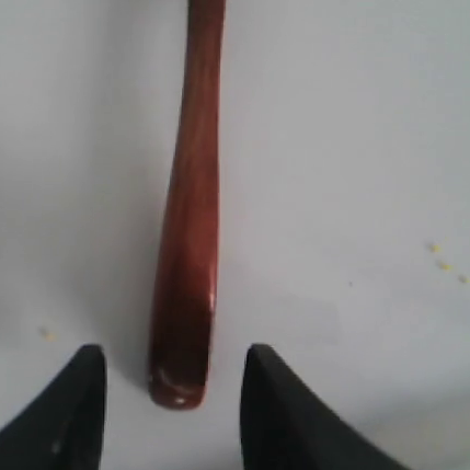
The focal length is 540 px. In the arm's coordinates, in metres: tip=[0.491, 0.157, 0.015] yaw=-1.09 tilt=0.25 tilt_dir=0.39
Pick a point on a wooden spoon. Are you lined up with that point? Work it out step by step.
Wooden spoon: pixel (192, 252)
Spot straight below the gripper: (175, 375)
Error right in the image ≈ 0.003 m
Error up in the image ≈ 0.029 m
Image right, in the arm's axes = (cos(yaw), sin(yaw)) = (cos(-1.09), sin(-1.09)) = (0.462, -0.887)
Image up, in the arm's axes = (-sin(yaw), cos(yaw)) = (0.887, 0.462)
Move = error right × image right + error up × image up = 0.003 × (0.462, -0.887) + 0.029 × (0.887, 0.462) = (0.027, 0.011) m
Goal = tip + move = (0.491, 0.157) + (0.027, 0.011) = (0.518, 0.168) m
Length of the move = √(0.027² + 0.011²) = 0.029 m
Lined up (within 0.02 m)? 0.029 ≥ 0.02, so no
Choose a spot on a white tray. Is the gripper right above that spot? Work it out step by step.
White tray: pixel (379, 164)
Spot straight below the gripper: (175, 375)
Error right in the image ≈ 0.050 m
Error up in the image ≈ 0.049 m
Image right, in the arm's axes = (cos(yaw), sin(yaw)) = (cos(-1.09), sin(-1.09)) = (0.462, -0.887)
Image up, in the arm's axes = (-sin(yaw), cos(yaw)) = (0.887, 0.462)
Move = error right × image right + error up × image up = 0.050 × (0.462, -0.887) + 0.049 × (0.887, 0.462) = (0.067, -0.022) m
Goal = tip + move = (0.491, 0.157) + (0.067, -0.022) = (0.558, 0.135) m
Length of the move = √(0.067² + (-0.022)²) = 0.071 m
Lined up (within 0.02 m)? 0.071 ≥ 0.02, so no
